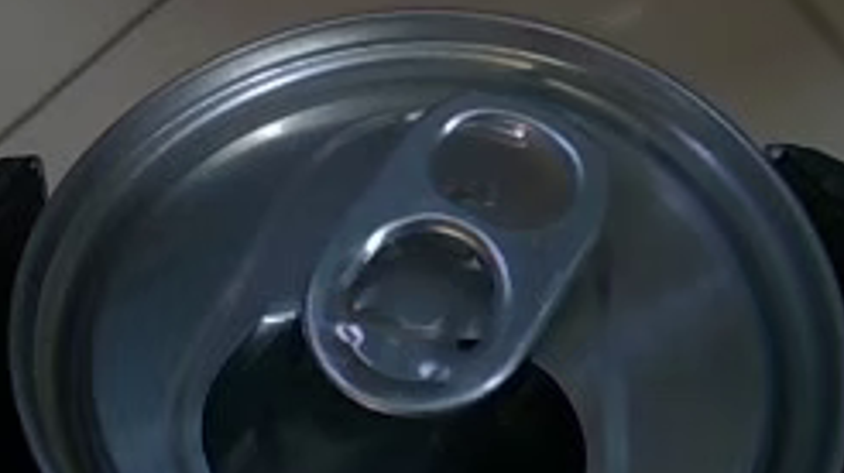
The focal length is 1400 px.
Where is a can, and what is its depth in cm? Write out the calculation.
Location: (468, 430)
Opposite edges: (24, 440), (840, 468)
Apparent span = sqrt((840 - 24)^2 + (468 - 440)^2) = 816 px
Actual span: about 4.4 cm
Depth = focal length * actual span / apparent span = 1400 * 4.4 / 816 = 7.5 cm
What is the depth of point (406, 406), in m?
0.076
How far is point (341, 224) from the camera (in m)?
0.085
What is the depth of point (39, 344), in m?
0.080
